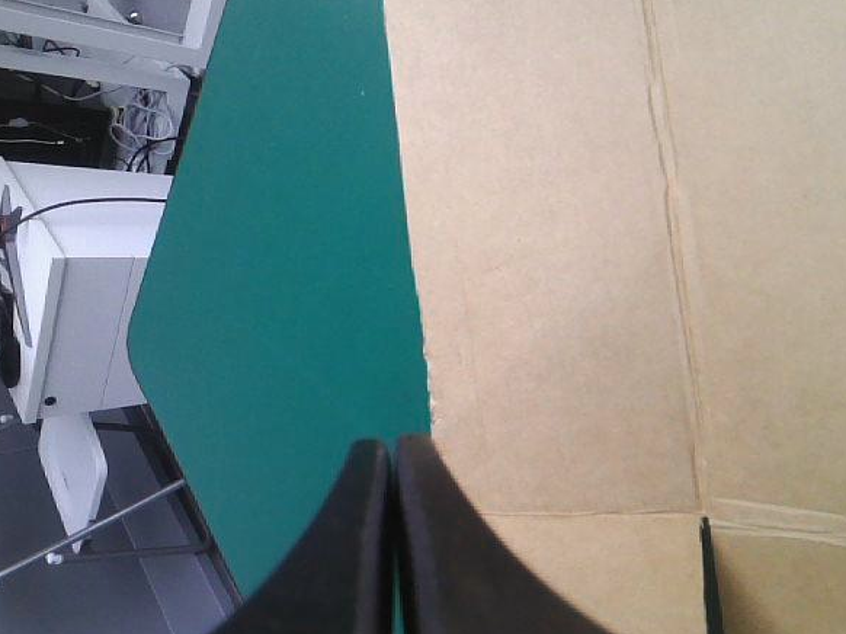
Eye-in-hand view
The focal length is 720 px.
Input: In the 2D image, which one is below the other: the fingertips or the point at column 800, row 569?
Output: the point at column 800, row 569
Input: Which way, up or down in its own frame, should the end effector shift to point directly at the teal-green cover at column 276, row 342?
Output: down
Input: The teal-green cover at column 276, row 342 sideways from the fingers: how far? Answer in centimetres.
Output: 6.6 to the left
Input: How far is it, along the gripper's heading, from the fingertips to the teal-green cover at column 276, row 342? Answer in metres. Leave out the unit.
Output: 0.316
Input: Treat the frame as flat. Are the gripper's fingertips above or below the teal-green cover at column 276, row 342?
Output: below
